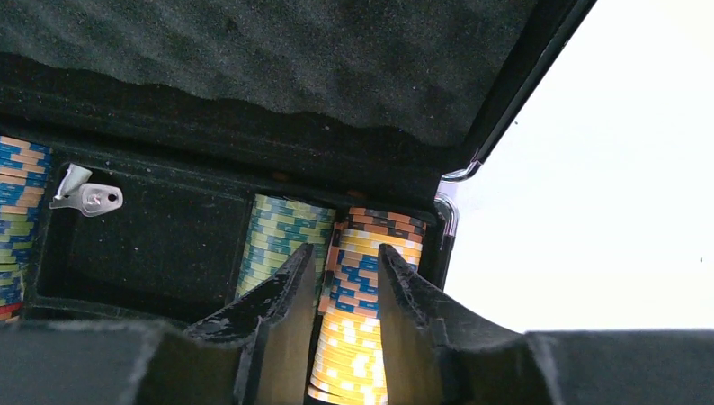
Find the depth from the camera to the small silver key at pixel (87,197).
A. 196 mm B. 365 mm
A
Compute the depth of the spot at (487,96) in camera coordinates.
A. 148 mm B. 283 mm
A
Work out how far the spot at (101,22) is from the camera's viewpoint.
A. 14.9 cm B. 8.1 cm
A
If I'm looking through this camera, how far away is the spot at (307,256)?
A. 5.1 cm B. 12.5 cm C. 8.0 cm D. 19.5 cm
B
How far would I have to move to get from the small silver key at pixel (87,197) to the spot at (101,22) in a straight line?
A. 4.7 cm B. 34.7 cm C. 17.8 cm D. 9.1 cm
D
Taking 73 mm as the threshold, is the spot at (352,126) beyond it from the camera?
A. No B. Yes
B
